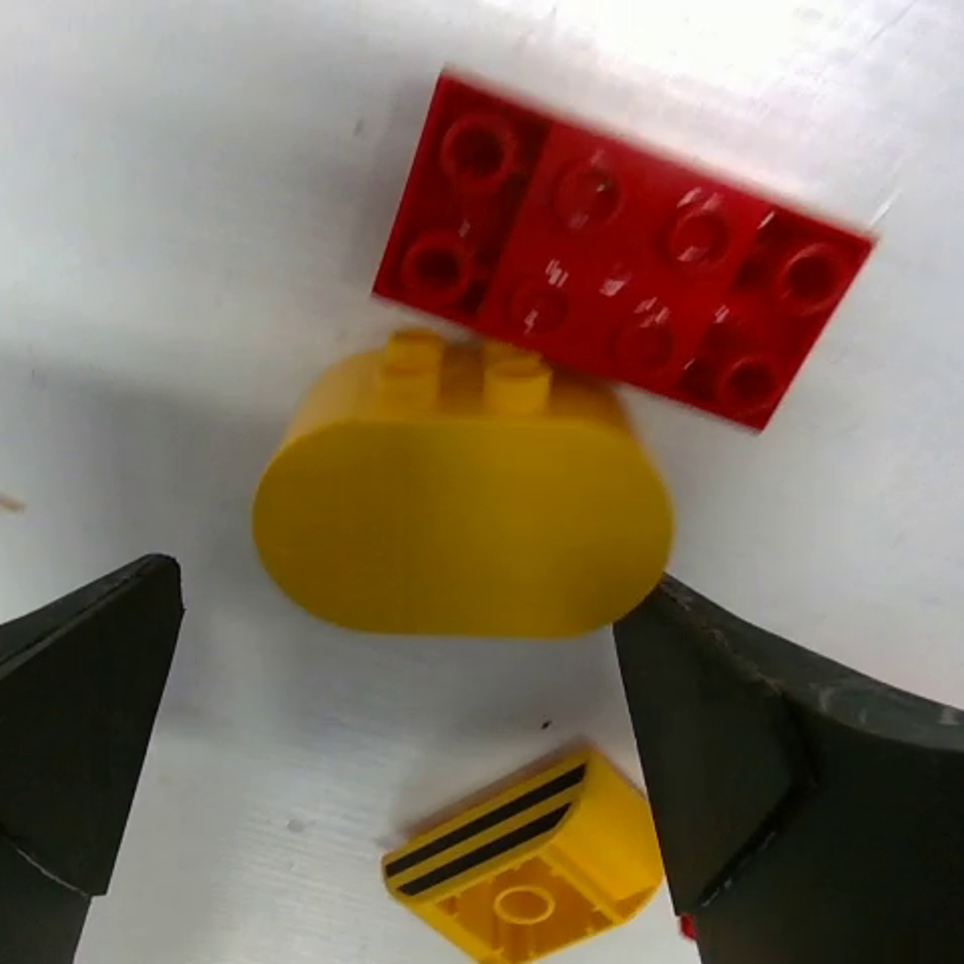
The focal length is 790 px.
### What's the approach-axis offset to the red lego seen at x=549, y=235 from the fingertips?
Along the gripper's pointing direction, the red lego seen at x=549, y=235 lies ahead of the fingertips by 0.5 inches.

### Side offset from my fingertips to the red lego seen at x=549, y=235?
The left-right offset of the red lego seen at x=549, y=235 with respect to the end effector is 0.9 inches right.

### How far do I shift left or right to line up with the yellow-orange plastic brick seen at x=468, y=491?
The sideways correction needed to align the end effector with the yellow-orange plastic brick seen at x=468, y=491 is 0.5 inches right.

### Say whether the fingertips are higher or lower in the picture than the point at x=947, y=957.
The fingertips are higher in the picture.

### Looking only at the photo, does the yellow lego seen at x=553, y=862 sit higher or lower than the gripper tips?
In the photo, the yellow lego seen at x=553, y=862 appears lower than the gripper tips.

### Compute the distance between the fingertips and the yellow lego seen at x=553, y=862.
The yellow lego seen at x=553, y=862 lies roughly 2.9 inches from the fingertips.

